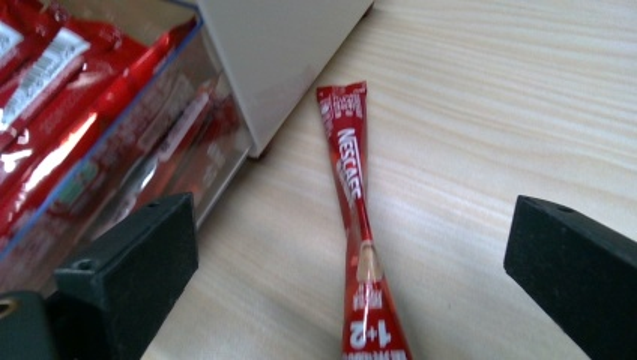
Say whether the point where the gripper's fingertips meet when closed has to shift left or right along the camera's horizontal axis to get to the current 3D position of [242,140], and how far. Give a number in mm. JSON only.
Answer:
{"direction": "left", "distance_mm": 39}

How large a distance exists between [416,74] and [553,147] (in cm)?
7.8

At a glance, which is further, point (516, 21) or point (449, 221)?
point (516, 21)

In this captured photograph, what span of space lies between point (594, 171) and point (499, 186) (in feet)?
0.143

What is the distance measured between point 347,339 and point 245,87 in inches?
3.50

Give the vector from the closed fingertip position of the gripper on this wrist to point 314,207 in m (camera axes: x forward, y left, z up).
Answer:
(0.035, 0.010, -0.006)

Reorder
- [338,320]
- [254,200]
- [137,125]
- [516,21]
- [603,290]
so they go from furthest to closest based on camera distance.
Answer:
1. [516,21]
2. [254,200]
3. [338,320]
4. [137,125]
5. [603,290]

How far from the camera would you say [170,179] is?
10.4 centimetres

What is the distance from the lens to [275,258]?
13.6 centimetres

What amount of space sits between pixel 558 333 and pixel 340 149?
0.349ft

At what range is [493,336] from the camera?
0.116 metres

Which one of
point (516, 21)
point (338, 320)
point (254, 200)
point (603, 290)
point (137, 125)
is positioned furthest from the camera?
point (516, 21)

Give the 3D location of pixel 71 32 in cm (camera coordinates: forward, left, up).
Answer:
(9.7, 7.4, 4.4)

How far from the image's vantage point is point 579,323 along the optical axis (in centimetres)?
6.9

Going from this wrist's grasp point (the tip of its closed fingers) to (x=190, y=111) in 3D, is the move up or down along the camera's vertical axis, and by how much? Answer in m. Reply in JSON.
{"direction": "up", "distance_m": 0.028}

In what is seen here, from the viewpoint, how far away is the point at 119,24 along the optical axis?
11.3 centimetres

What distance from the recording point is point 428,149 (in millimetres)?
158

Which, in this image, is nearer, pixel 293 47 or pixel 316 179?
pixel 293 47

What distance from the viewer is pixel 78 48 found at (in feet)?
0.312

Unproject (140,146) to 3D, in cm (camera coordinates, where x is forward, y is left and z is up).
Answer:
(9.0, 4.9, 0.9)

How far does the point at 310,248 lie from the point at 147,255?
0.265 ft

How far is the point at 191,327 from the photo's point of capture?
0.410 feet

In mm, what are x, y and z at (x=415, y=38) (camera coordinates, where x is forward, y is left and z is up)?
(200, -60, 87)

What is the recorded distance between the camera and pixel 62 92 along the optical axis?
0.300 ft

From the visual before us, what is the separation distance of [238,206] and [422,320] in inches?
3.56

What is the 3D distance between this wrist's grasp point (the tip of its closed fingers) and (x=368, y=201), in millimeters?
37
